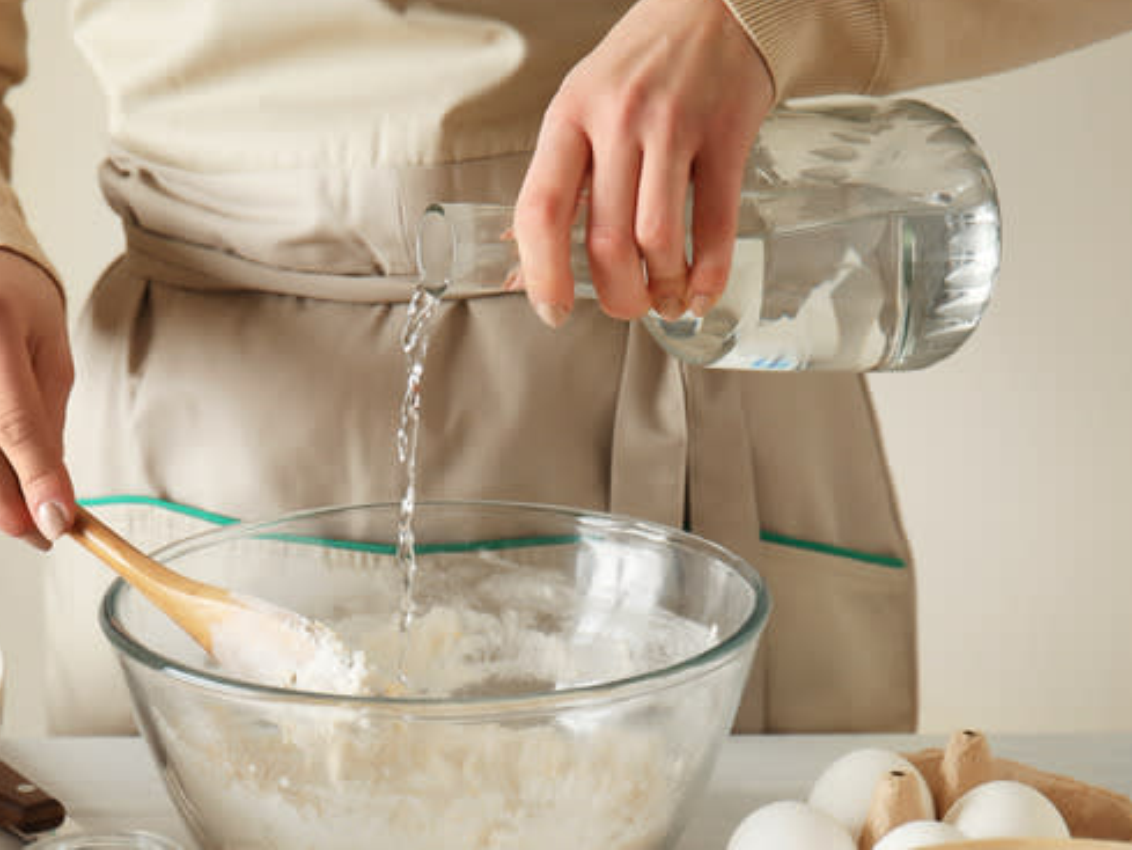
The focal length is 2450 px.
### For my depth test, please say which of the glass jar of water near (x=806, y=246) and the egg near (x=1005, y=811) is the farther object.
the glass jar of water

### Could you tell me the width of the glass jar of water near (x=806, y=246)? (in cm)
12 centimetres

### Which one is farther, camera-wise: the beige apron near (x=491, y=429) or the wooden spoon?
the beige apron

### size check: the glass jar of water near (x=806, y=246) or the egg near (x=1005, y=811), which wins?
the glass jar of water

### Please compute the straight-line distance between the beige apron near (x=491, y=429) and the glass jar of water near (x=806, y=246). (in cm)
26 centimetres

